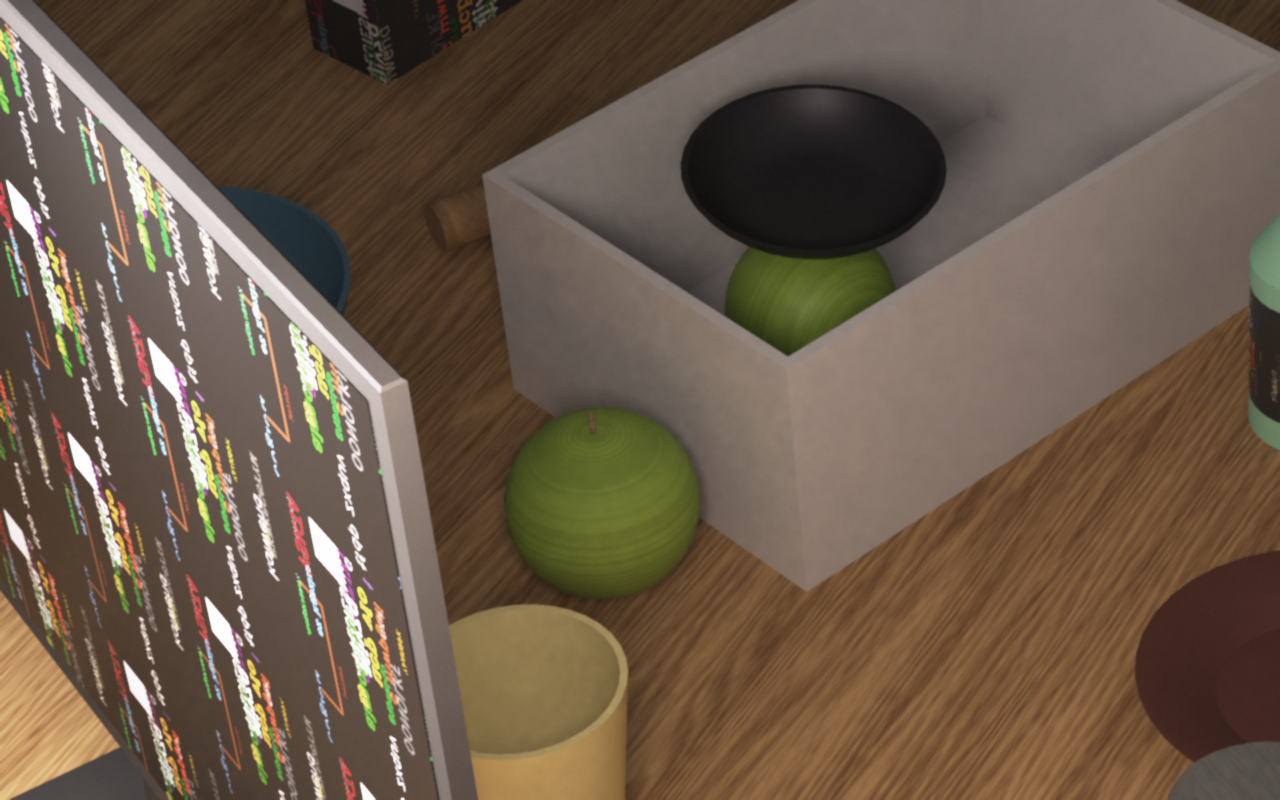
Give me the range from the camera to the spot at pixel x=66, y=451. Give it in feet. A rough figure will do. Roughly 4 ft.
Next, the distance between the spot at pixel x=797, y=457 and the spot at pixel x=292, y=225. Give it in feet. A rough figure will do. Roughly 1 ft.
What's the as-the-crow-flies distance from the spot at pixel x=66, y=451 to the spot at pixel x=1098, y=405 in feet? A rough figure will do. Roughly 2 ft.
Report the depth value at the bowl at x=813, y=171. Give it in feet. A rough figure will do. Roughly 6 ft.
What's the distance from my viewpoint to the spot at pixel x=698, y=191 in feet? A rough figure will do. Roughly 5 ft.
